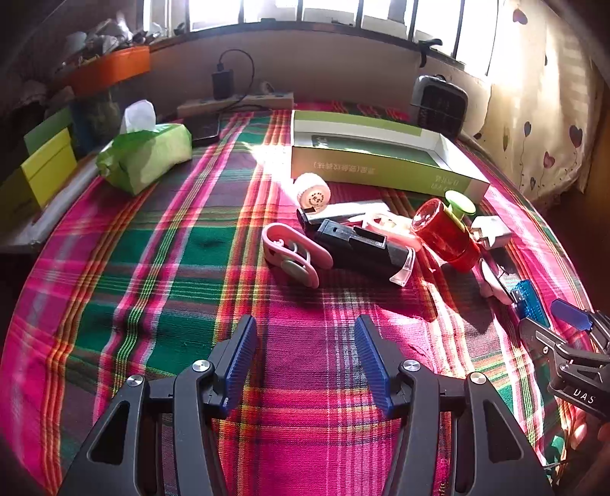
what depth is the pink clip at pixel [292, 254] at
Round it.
14 cm

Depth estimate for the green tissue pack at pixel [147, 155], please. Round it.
19 cm

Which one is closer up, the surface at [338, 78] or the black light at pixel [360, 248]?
The black light at pixel [360, 248]

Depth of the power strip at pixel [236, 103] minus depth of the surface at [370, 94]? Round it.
-8 cm

